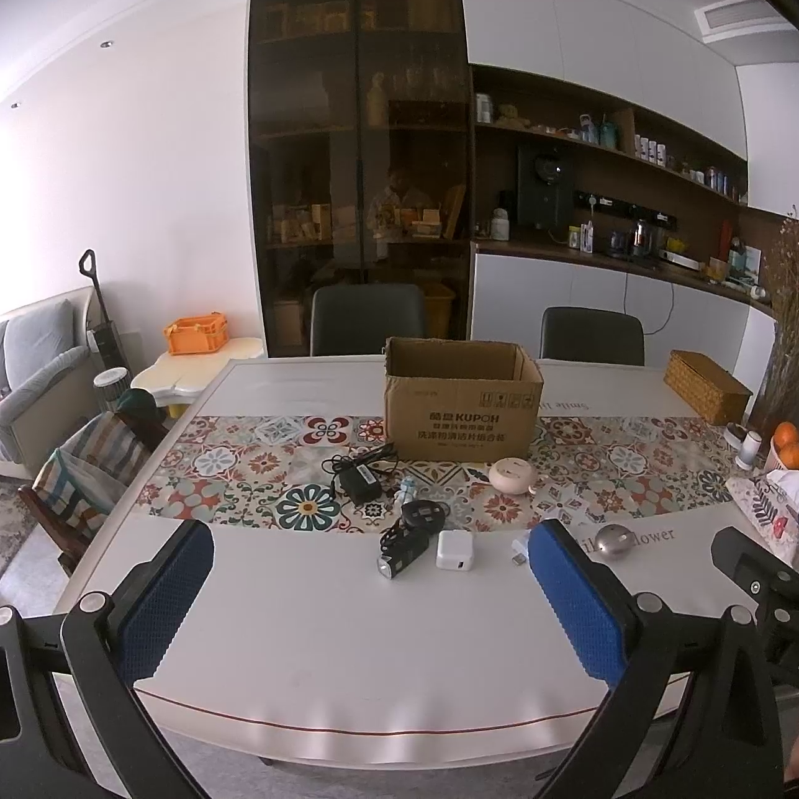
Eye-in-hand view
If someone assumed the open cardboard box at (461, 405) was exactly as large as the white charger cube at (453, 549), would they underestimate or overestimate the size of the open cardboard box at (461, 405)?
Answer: underestimate
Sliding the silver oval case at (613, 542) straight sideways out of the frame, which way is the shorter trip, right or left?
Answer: right
